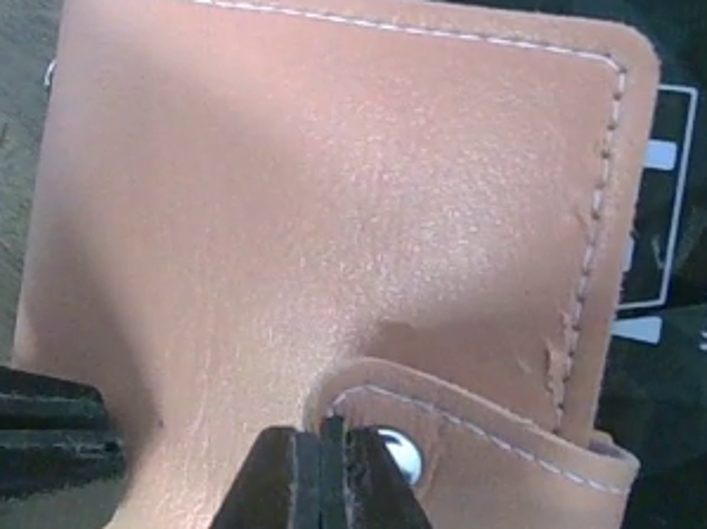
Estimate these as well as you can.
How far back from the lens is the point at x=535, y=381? 9.6 cm
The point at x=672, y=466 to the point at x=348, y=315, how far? 4.2 cm
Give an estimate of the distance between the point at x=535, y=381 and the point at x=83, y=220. 6.1 cm
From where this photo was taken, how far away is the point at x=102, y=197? 11.8 cm
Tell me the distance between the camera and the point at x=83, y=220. 12.0 cm
